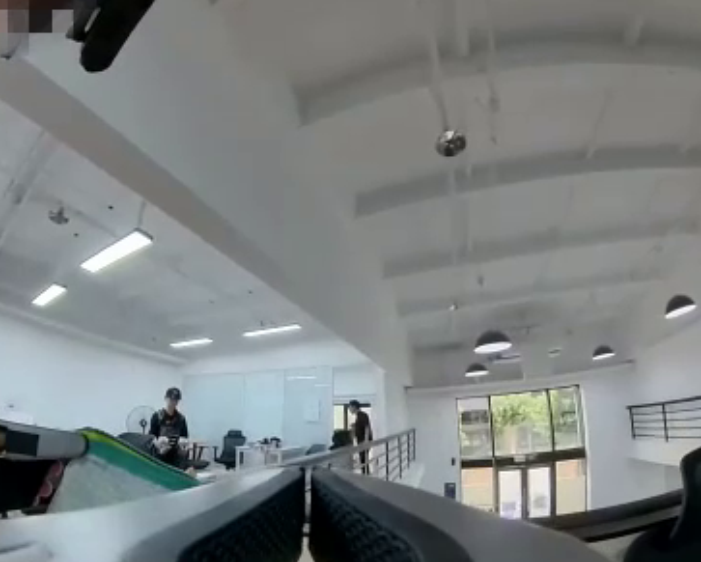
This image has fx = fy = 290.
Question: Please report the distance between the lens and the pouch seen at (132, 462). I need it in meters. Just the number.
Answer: 0.20

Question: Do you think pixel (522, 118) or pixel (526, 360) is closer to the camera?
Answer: pixel (522, 118)

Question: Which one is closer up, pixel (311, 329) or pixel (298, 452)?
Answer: pixel (298, 452)

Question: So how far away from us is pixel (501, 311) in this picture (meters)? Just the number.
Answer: 6.12

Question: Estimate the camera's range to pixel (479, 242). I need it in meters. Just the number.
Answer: 4.39

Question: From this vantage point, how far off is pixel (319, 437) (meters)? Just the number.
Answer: 4.95

